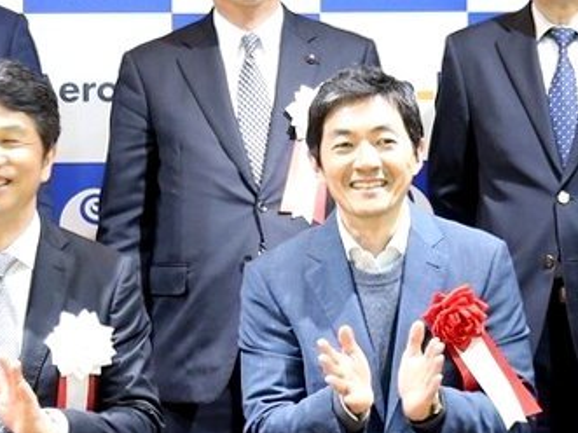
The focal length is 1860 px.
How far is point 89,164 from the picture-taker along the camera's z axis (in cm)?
501

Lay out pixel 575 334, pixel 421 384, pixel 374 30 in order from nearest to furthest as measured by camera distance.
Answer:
pixel 421 384 → pixel 575 334 → pixel 374 30

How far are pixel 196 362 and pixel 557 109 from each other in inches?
40.4

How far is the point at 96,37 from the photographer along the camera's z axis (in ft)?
16.4

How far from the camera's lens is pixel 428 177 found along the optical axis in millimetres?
4536

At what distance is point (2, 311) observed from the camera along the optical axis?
3648 millimetres

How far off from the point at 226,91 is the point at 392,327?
96 centimetres

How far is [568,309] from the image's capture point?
4244mm

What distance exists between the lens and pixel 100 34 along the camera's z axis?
5.00 metres

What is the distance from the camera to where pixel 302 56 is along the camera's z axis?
443cm

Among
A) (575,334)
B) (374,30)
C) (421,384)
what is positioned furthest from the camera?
(374,30)

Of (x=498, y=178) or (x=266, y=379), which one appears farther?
(x=498, y=178)

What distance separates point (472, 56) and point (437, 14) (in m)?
0.67

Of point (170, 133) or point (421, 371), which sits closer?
point (421, 371)

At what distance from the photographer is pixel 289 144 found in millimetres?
4385

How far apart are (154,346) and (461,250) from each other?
95 cm

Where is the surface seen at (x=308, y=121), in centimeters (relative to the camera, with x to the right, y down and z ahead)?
(4, -20, 384)

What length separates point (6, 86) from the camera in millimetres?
3666

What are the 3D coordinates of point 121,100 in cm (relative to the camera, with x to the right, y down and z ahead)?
(-40, -28, 442)

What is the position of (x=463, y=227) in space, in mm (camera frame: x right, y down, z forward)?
(352, 23, 3757)

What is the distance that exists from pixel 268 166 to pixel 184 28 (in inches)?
17.4

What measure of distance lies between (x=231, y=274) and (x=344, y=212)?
0.64 meters

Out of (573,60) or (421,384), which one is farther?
(573,60)
